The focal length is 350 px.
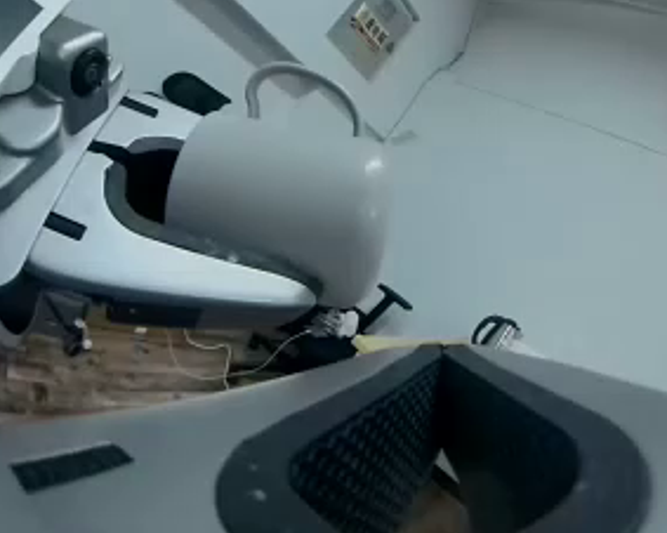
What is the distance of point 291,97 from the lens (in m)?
1.78

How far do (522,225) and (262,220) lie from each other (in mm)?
1877

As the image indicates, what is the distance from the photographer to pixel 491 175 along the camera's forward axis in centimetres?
186.3

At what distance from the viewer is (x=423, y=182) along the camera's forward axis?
84.38 inches

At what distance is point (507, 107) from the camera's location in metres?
1.86

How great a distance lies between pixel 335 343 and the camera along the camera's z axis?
1627mm

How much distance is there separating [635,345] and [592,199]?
0.76 metres

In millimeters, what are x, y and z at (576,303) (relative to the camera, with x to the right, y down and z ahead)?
(1135, 231, 1474)

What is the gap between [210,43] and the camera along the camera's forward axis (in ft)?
4.61

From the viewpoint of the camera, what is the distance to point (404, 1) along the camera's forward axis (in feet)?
5.62

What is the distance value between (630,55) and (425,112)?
4.656 feet

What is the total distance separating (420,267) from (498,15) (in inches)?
78.32

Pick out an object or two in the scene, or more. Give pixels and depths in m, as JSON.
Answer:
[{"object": "held cup", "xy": [284, 196], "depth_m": 0.133}]

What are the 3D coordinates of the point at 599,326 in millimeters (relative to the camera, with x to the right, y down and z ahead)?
(1202, 348, 1387)

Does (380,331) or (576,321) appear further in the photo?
(380,331)

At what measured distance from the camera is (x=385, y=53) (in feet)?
6.17

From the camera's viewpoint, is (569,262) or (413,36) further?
(413,36)
